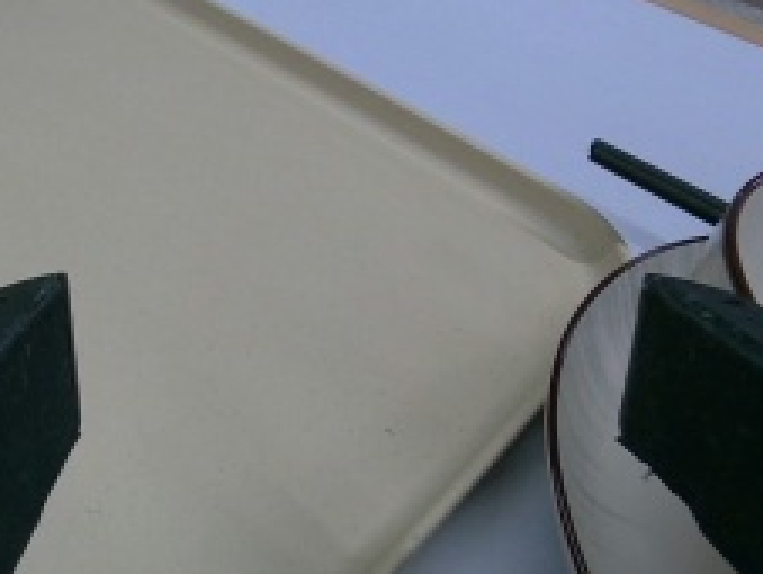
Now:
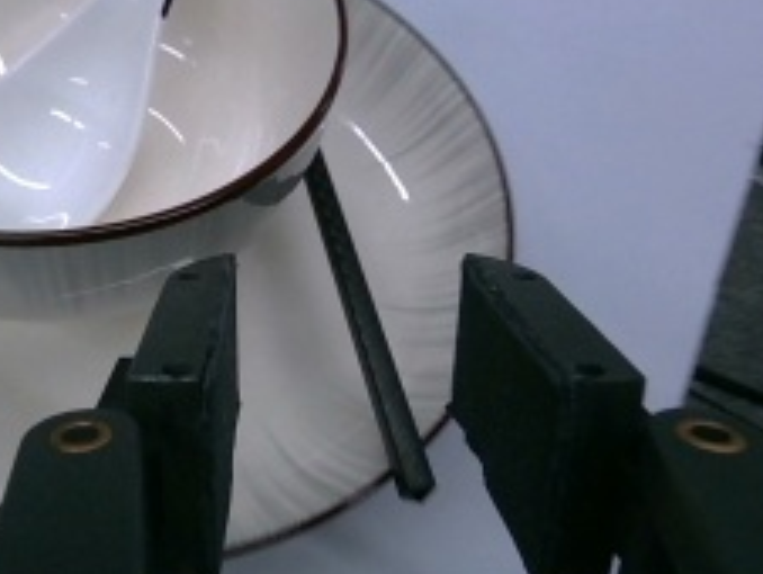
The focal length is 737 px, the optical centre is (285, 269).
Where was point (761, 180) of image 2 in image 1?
out of view
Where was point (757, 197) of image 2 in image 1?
out of view
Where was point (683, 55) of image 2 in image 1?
out of view
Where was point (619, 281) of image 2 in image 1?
out of view
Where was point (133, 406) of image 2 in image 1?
on the gripper
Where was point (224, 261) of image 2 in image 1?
on the gripper
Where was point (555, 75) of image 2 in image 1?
out of view
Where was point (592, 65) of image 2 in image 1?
out of view
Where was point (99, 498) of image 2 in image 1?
on the gripper
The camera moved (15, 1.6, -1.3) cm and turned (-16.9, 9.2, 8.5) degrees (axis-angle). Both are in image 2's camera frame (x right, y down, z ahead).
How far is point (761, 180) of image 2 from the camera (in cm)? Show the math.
In image 1: out of view, so can't triangulate
Depth by eye ≈ 112.4 cm
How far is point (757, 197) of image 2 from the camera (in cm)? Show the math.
In image 1: out of view, so can't triangulate
Depth by eye ≈ 111.6 cm
